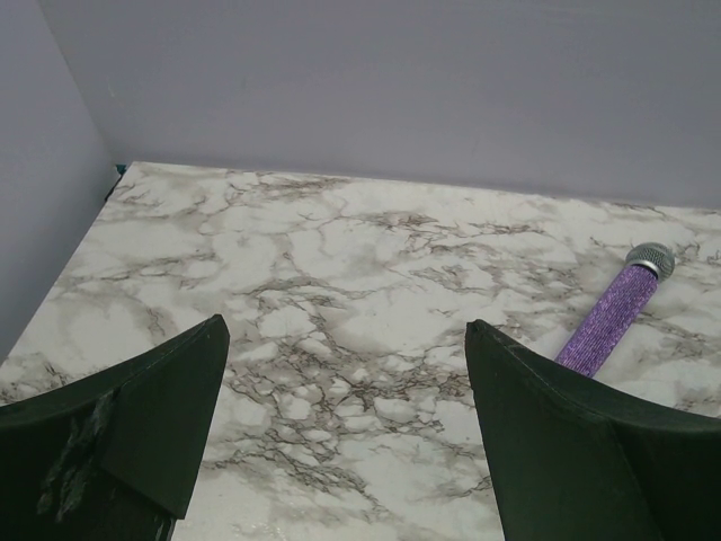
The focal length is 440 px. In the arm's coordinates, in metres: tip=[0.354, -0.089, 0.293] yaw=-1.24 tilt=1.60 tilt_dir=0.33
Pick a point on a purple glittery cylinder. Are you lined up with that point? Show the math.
Purple glittery cylinder: at (626, 295)
Where the gripper would land if lowered straight down: (331, 524)
Offset right in the picture ≈ 0.310 m
Offset up in the picture ≈ 0.212 m
Picture right, in the arm's axes = (cos(yaw), sin(yaw)) = (cos(-1.24), sin(-1.24)) = (0.325, -0.946)
Picture up, in the arm's axes = (-sin(yaw), cos(yaw)) = (0.946, 0.325)
Move = offset right × picture right + offset up × picture up = 0.310 × (0.325, -0.946) + 0.212 × (0.946, 0.325) = (0.301, -0.224) m
New position = tip + move = (0.354, -0.089) + (0.301, -0.224) = (0.655, -0.313) m
Length of the move = √(0.301² + (-0.224)²) = 0.375 m
Lined up (within 0.02 m)? 0.375 ≥ 0.02, so no
